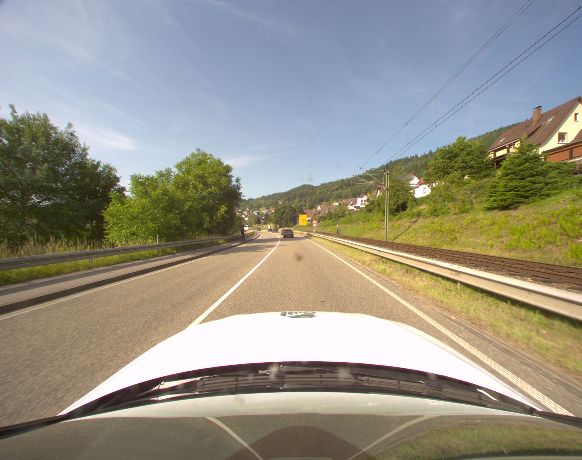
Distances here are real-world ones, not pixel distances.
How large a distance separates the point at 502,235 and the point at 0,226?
36.3 metres

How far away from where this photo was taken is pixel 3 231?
55.8 feet

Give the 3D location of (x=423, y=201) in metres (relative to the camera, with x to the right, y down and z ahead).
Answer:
(18.55, -3.93, 31.47)

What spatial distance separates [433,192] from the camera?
29.0 m

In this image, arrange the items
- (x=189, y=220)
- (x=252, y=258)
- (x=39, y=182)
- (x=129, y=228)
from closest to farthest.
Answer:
1. (x=252, y=258)
2. (x=129, y=228)
3. (x=189, y=220)
4. (x=39, y=182)

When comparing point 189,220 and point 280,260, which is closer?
point 280,260

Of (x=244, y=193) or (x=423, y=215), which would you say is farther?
(x=244, y=193)

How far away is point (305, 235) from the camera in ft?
126

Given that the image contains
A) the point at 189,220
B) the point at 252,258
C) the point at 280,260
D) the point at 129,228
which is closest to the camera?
the point at 280,260

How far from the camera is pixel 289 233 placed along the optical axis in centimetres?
3610

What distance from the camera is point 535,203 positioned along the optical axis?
1376 cm

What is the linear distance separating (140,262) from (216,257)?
3.44 metres

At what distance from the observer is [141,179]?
1349 centimetres

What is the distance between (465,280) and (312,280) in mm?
3444

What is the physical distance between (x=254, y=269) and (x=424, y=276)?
17.4 feet

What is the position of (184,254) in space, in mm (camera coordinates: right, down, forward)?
(-6492, 1476, 12731)

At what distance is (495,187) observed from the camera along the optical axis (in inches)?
663

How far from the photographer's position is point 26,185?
1666 centimetres

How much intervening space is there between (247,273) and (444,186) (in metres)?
22.2

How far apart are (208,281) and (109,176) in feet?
97.4

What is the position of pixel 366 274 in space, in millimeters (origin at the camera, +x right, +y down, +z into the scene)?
(2214, 1403, 6731)

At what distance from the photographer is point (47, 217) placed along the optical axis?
59.2 ft
